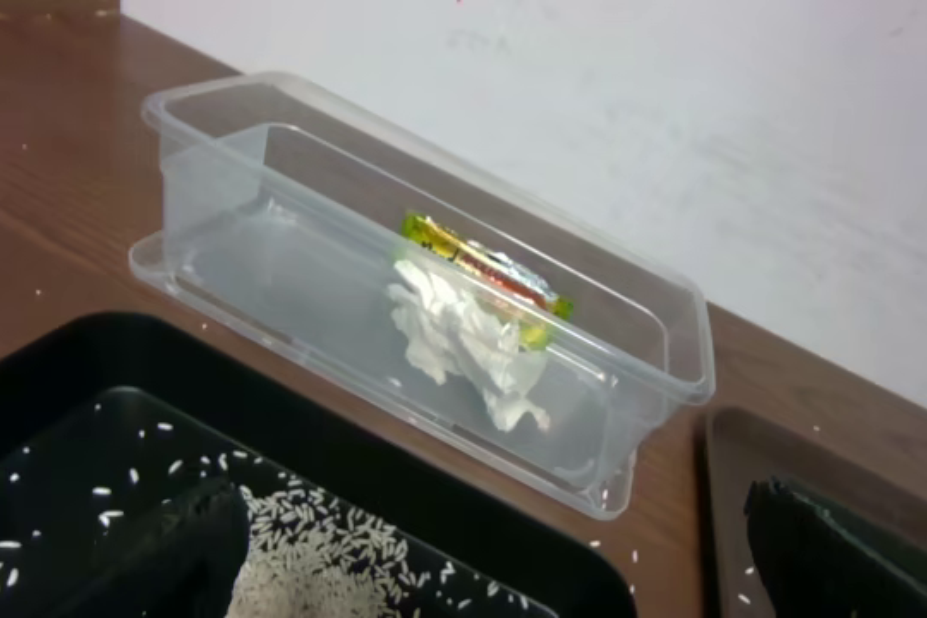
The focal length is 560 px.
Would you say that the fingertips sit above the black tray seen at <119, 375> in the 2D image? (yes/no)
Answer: no
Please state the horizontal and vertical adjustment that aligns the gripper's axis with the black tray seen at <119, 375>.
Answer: left by 17.6 cm, down by 6.9 cm
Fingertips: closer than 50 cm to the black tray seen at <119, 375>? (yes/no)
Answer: yes
